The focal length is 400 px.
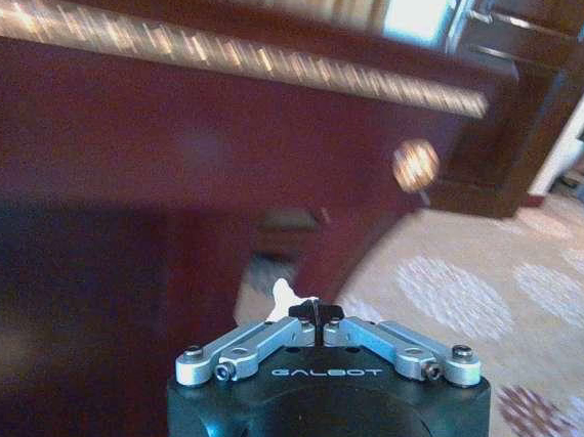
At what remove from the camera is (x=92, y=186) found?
0.882 feet

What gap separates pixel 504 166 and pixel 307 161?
2079 mm

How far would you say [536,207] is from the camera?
2.569m

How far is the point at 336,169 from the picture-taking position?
332mm

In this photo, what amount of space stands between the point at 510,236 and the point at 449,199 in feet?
1.221

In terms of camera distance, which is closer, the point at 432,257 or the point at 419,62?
the point at 419,62

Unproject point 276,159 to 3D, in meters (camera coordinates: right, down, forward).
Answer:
(-0.012, -0.045, 0.305)

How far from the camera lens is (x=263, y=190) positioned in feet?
1.049

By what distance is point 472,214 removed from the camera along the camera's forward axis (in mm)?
2187

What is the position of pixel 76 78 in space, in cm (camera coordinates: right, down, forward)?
(-12.3, -8.0, 22.7)

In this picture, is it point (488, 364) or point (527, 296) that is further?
point (527, 296)

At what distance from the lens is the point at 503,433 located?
3.292ft

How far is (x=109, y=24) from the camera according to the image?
217 mm

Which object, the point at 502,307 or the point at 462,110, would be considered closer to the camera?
the point at 462,110

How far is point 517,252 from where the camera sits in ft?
6.354

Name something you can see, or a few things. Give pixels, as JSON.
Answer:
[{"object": "small white paper wad", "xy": [278, 295]}]

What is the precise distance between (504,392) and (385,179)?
1065 millimetres

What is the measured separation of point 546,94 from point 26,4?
7.252ft
